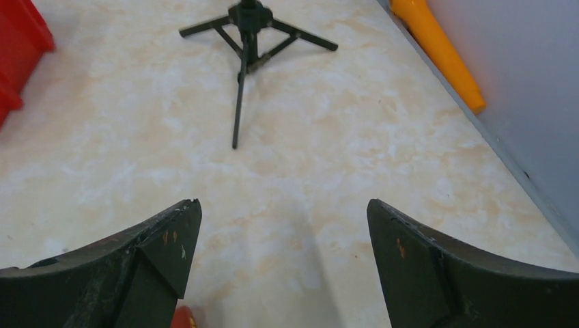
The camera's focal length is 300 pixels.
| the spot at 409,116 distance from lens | 309 mm |
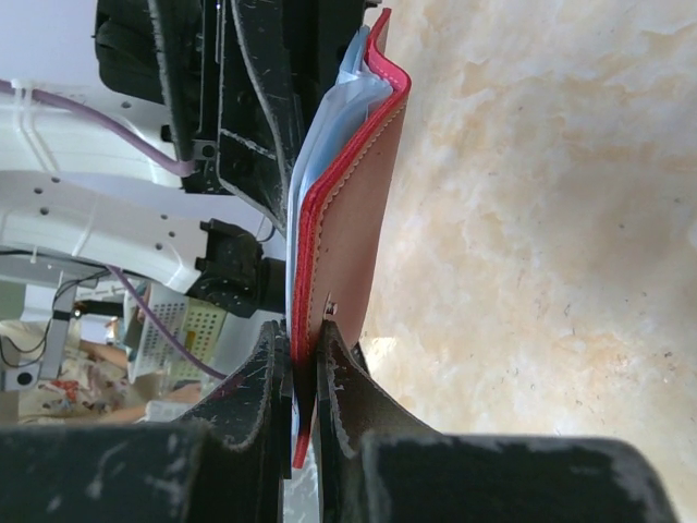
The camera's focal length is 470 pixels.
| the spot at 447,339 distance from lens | 338 mm |
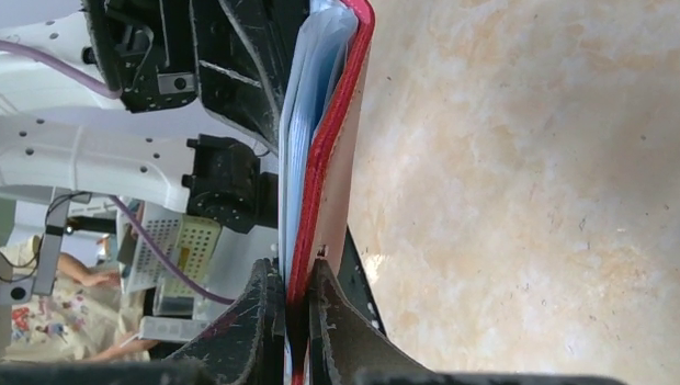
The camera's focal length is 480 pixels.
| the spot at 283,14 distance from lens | 192 mm |
